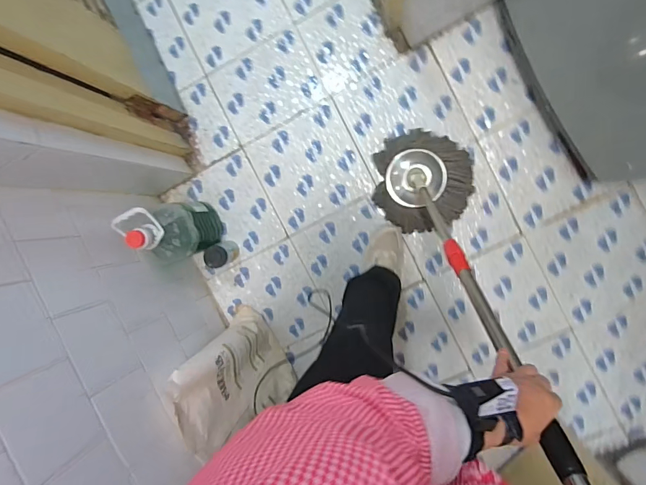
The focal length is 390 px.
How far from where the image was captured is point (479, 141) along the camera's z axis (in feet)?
3.719

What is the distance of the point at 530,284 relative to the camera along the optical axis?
1159 millimetres

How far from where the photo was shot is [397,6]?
98.6 cm

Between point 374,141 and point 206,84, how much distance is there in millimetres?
548

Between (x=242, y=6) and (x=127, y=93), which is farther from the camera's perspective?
(x=242, y=6)

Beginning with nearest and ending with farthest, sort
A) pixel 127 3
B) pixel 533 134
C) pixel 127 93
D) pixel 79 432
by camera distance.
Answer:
pixel 79 432, pixel 127 93, pixel 533 134, pixel 127 3

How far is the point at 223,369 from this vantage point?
97.9cm

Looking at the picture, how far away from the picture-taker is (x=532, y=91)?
43.10 inches

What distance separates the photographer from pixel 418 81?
1.129m

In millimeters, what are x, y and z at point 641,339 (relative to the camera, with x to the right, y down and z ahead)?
(926, 284, 1145)

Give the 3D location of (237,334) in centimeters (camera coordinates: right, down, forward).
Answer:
(-22.9, 24.6, 105.4)

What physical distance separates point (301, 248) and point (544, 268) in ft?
2.363

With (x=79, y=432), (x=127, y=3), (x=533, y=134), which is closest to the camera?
(x=79, y=432)

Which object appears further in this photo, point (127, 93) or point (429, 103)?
point (429, 103)

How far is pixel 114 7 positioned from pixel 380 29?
0.836 m

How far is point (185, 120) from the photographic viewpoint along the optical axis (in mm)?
1231

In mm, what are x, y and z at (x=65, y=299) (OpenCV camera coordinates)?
(-497, 109, 759)

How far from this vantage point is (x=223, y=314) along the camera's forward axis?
126.3 cm

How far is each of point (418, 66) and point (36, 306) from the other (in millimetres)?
1080

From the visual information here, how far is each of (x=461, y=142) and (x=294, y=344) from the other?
793mm

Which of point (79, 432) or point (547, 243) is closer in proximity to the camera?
point (79, 432)

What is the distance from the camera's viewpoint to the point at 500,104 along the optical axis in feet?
3.661

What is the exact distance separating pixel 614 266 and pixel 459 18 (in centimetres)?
82.2
